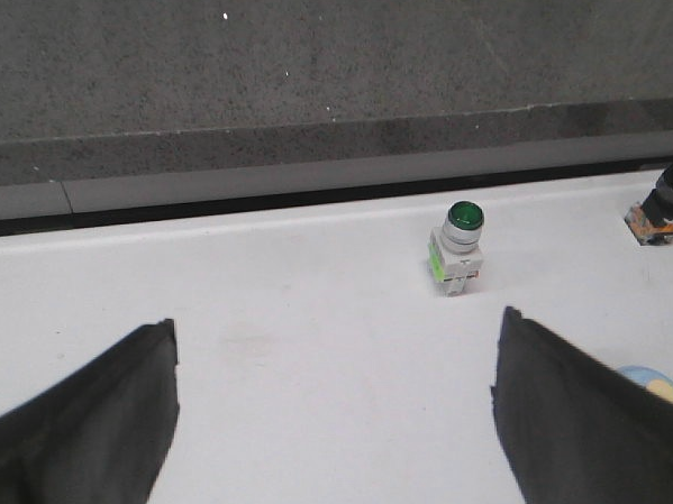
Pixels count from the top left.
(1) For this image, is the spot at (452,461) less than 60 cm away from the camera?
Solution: Yes.
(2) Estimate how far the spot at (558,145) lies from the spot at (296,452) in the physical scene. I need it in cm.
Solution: It's about 35.9 cm.
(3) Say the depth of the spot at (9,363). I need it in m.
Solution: The spot at (9,363) sits about 0.377 m away.
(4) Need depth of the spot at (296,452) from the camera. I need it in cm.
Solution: Somewhere near 35.6 cm.
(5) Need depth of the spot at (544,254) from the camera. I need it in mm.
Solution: Looks like 477 mm.
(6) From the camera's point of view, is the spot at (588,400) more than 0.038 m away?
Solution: Yes.
